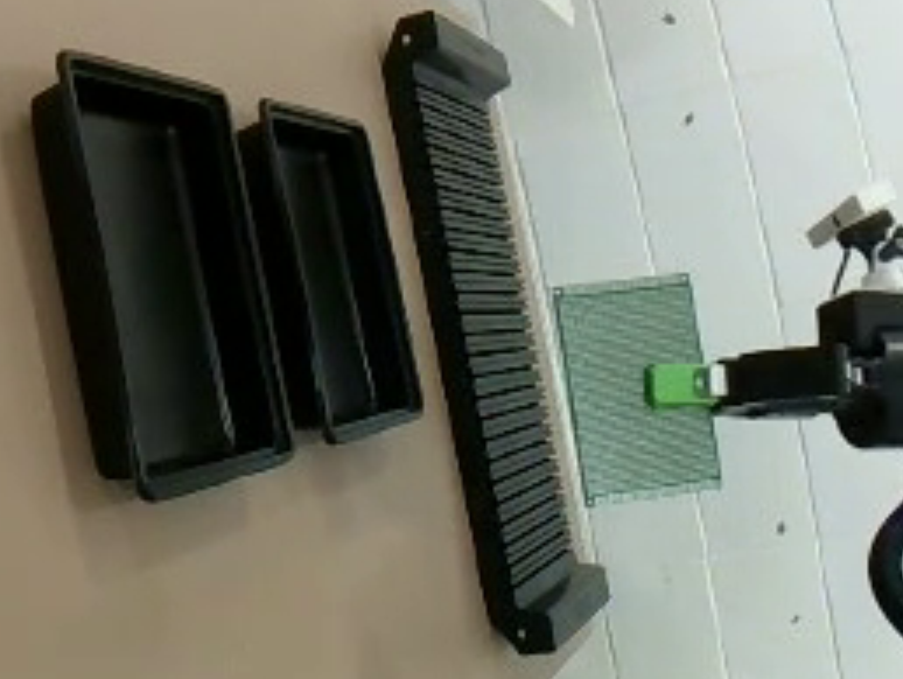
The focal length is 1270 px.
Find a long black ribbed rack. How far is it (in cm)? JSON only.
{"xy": [540, 593], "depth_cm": 96.3}
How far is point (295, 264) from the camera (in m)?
0.649
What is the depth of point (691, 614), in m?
2.106
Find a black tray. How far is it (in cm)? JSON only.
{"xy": [152, 232], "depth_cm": 57.5}
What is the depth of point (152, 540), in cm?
54.6
